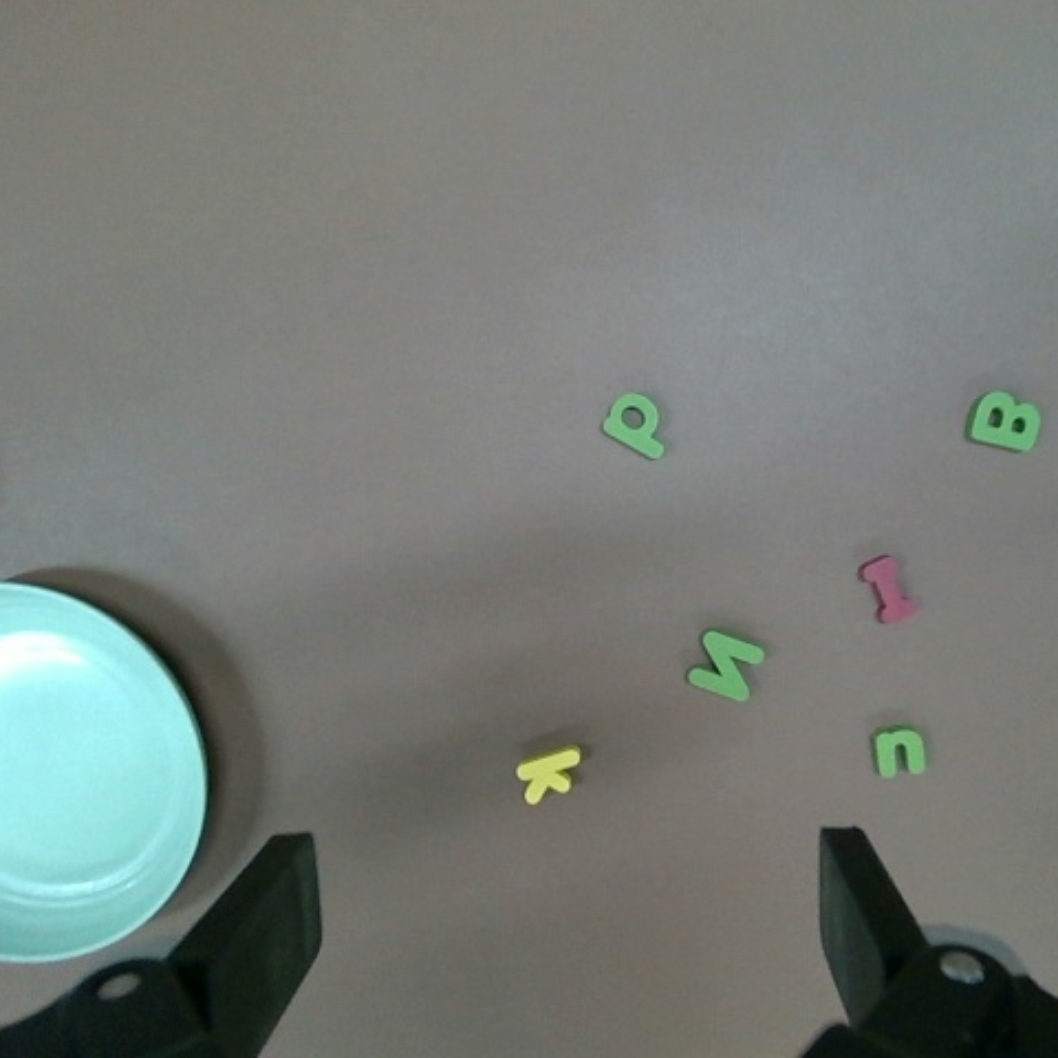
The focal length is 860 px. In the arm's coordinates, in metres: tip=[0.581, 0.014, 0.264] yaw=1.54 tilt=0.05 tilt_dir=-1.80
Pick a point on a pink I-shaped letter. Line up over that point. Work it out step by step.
Pink I-shaped letter: at (878, 571)
Where the gripper would land: (628, 594)
Error right in the picture ≈ 0.124 m
Error up in the picture ≈ 0.012 m
Picture right, in the arm's axes = (cos(yaw), sin(yaw)) = (cos(1.54), sin(1.54)) = (0.031, 1.000)
Picture up, in the arm's axes = (-sin(yaw), cos(yaw)) = (-1.000, 0.031)
Move = error right · picture right + error up · picture up = 0.124 · (0.031, 1.000) + 0.012 · (-1.000, 0.031) = (-0.008, 0.124) m
New position = tip + move = (0.581, 0.014) + (-0.008, 0.124) = (0.573, 0.138) m
Distance to move = √((-0.008)² + 0.124²) = 0.124 m
Lined up already (within 0.02 m)? 0.124 ≥ 0.02, so no
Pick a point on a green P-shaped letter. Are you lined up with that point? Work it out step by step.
Green P-shaped letter: at (638, 435)
Where the gripper would land: (628, 594)
Error right in the picture ≈ 0.006 m
Error up in the picture ≈ 0.080 m
Picture right, in the arm's axes = (cos(yaw), sin(yaw)) = (cos(1.54), sin(1.54)) = (0.031, 1.000)
Picture up, in the arm's axes = (-sin(yaw), cos(yaw)) = (-1.000, 0.031)
Move = error right · picture right + error up · picture up = 0.006 · (0.031, 1.000) + 0.080 · (-1.000, 0.031) = (-0.080, 0.008) m
New position = tip + move = (0.581, 0.014) + (-0.080, 0.008) = (0.501, 0.022) m
Distance to move = √((-0.080)² + 0.008²) = 0.080 m
Lined up (within 0.02 m)? 0.080 ≥ 0.02, so no
